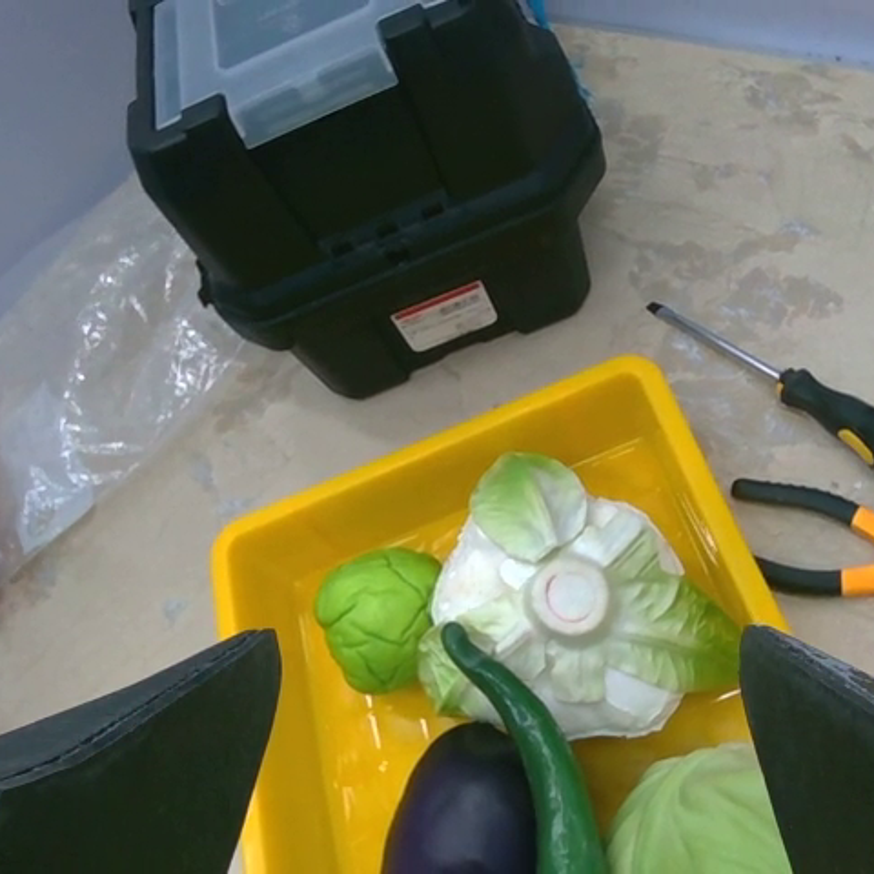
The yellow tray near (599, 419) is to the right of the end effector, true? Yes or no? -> yes
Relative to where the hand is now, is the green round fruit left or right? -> left
